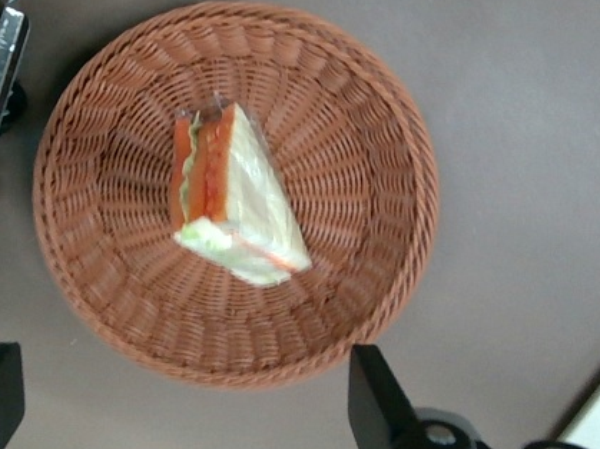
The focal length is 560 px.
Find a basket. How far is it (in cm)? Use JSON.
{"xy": [126, 296], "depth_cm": 45.0}
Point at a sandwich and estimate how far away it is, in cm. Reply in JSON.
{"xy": [236, 199], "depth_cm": 33.6}
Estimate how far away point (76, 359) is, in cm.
49.6
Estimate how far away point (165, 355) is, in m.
0.439
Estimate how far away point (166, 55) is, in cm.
39.8
